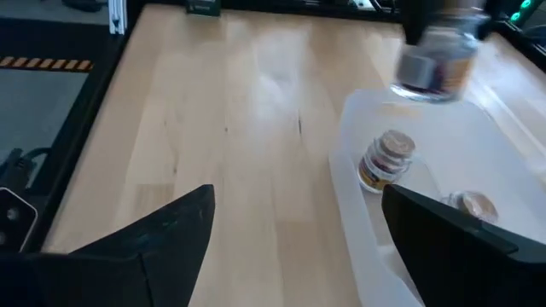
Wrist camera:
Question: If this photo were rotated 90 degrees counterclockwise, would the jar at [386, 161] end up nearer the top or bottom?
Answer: Top.

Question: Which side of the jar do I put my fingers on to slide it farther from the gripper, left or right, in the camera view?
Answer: Left.

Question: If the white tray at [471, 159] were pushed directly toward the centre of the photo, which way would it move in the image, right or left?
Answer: Left.

